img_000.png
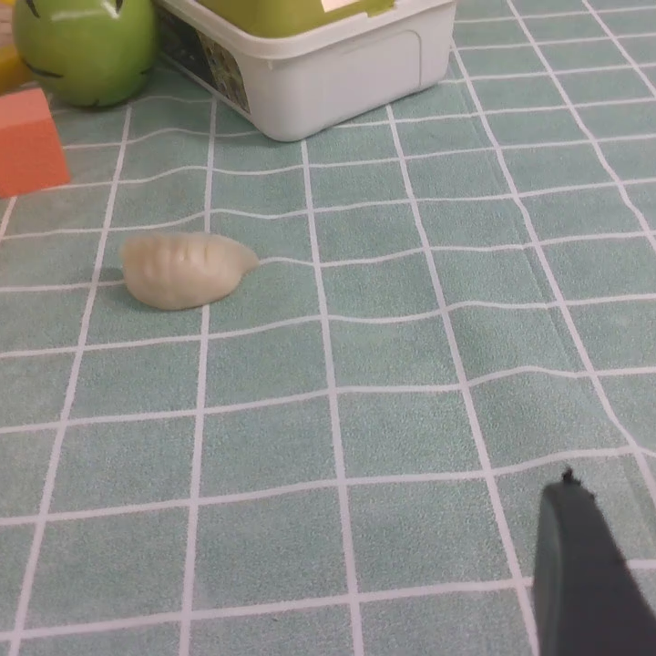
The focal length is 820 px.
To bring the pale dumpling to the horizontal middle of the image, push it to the right.
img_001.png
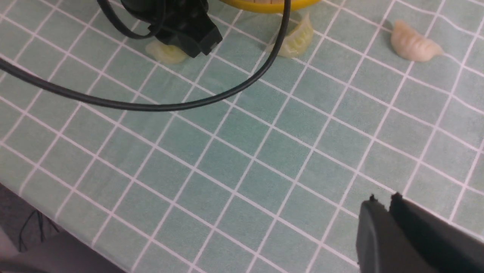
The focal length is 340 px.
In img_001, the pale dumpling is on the right.
